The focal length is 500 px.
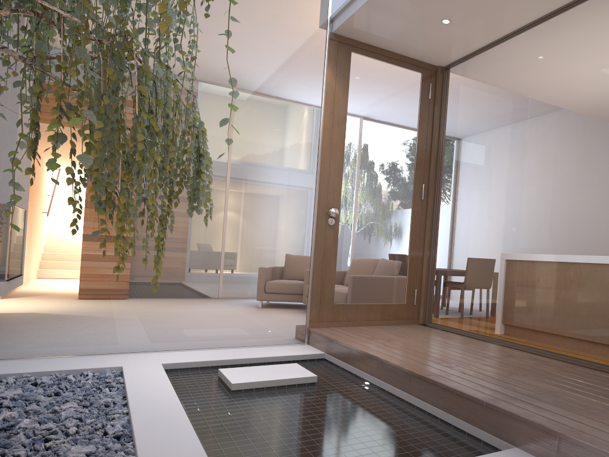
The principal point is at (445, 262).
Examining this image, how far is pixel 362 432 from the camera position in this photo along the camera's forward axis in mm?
2292

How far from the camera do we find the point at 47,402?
7.86 ft

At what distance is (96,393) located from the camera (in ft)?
8.61

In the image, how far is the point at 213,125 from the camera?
369 centimetres

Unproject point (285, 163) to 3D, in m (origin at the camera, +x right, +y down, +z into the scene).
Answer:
(-1.30, -0.79, 4.00)

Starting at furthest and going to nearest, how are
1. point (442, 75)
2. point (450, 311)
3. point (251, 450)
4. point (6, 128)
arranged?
1. point (442, 75)
2. point (450, 311)
3. point (6, 128)
4. point (251, 450)

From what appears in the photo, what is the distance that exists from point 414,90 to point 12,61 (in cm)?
286

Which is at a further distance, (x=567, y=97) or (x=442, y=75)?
(x=442, y=75)

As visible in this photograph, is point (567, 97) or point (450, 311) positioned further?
point (450, 311)

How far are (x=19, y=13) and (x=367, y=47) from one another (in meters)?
3.29

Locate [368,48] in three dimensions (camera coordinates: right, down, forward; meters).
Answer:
(-0.70, -1.86, 4.35)

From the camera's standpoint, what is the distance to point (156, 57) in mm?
1627

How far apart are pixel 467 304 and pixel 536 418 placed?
226 centimetres

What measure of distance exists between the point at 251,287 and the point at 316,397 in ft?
4.78

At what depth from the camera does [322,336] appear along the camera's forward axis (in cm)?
389

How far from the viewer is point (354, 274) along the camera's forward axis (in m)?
4.38

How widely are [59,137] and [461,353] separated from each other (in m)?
2.56

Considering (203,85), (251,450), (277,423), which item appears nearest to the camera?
(251,450)

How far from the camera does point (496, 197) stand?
4.04 m

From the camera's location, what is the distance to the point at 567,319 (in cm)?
336

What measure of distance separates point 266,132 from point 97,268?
4.92 feet

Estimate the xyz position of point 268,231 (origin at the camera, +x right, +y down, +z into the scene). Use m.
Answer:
(-1.40, -0.24, 3.95)
